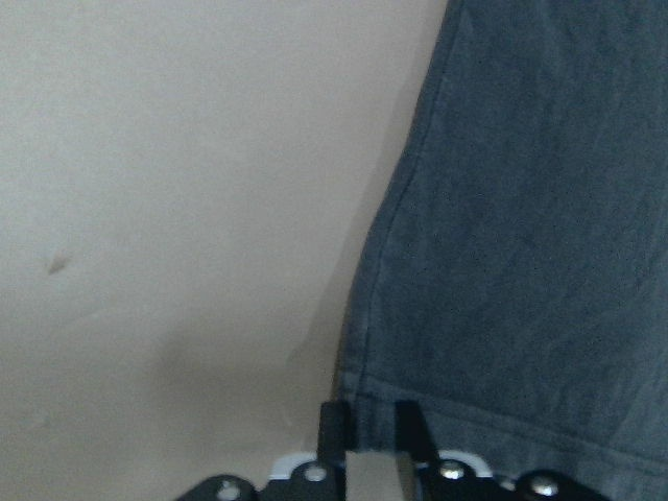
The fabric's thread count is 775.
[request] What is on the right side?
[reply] A dark blue-grey cloth
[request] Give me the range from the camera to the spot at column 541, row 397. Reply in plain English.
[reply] In camera coordinates, the spot at column 541, row 397 has a depth of 20.9 centimeters.
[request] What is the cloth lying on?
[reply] A pale, plain surface
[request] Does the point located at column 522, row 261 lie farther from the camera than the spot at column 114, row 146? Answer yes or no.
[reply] yes
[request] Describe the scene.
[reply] A dark blue-grey piece of fabric with a stitched hem lies on a pale, smooth surface that has a small brownish mark on the left. The black parts of a gripper, with shiny screws, reach in from the bottom edge. The picture is dim and slightly blurry.
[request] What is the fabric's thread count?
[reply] 775
